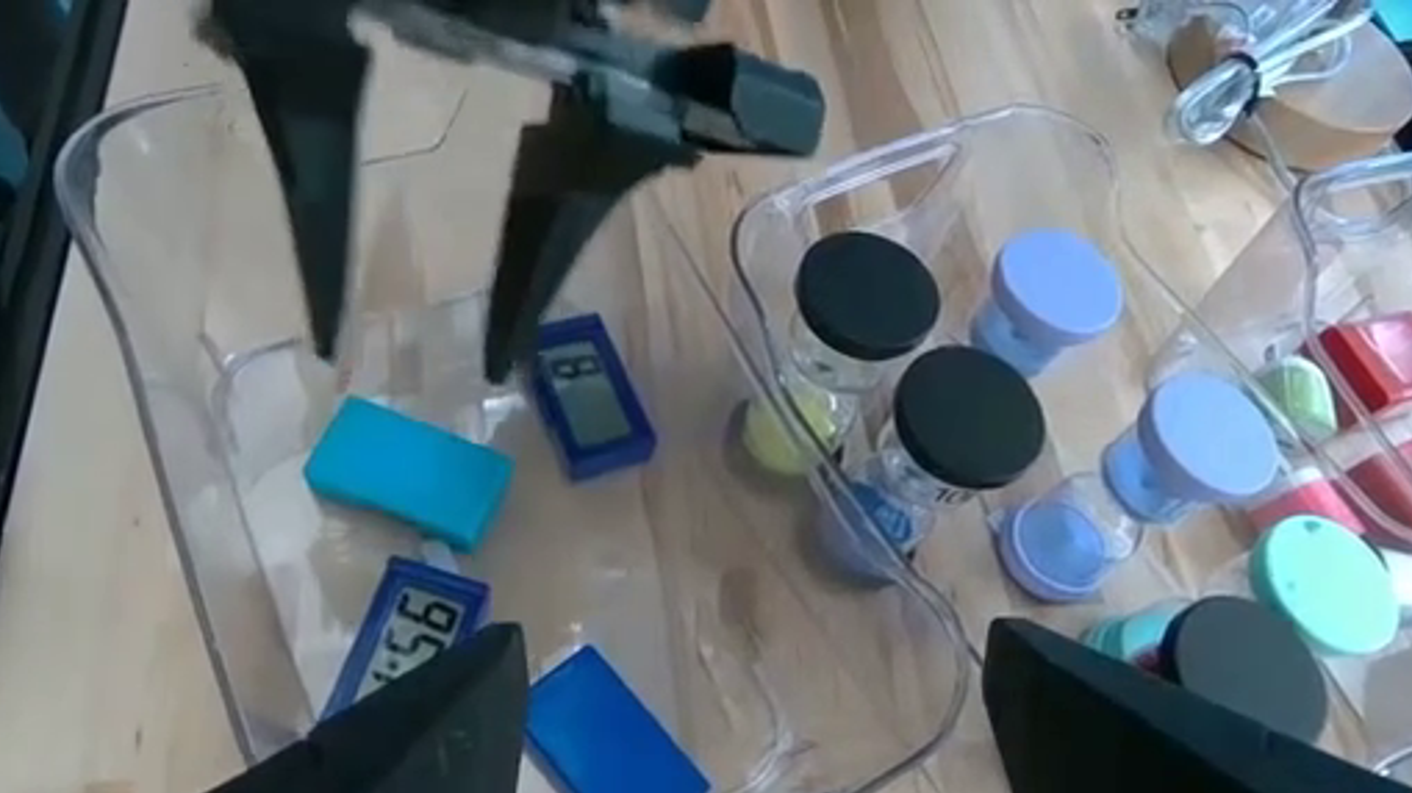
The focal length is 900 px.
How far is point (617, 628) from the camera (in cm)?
32.2
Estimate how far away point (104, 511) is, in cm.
30.5
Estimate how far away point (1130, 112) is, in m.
0.52
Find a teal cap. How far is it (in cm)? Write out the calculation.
Position in the image: (1321, 578)
Edges: (1268, 530), (1390, 639)
Apparent size = √((1390 − 1268)² + (639 − 530)²) = 164 px
True size ≈ 4.5 cm
Distance from the camera = focal length × true size ÷ apparent size = 900 × 4.5 ÷ 164 = 24.7 cm
